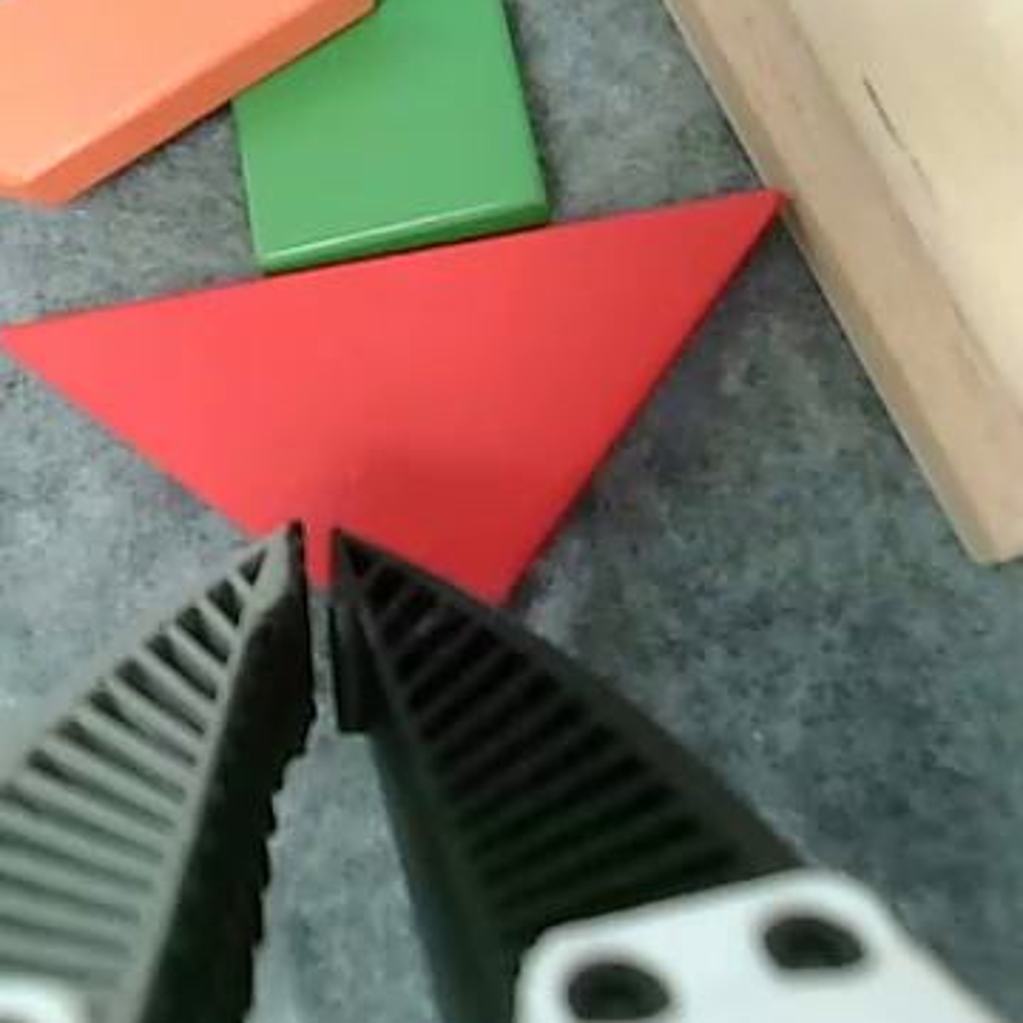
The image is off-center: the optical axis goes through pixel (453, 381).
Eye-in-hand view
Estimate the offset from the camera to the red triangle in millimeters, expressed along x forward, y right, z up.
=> 149, -3, -2
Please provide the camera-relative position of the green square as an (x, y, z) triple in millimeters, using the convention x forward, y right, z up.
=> 160, -9, 30
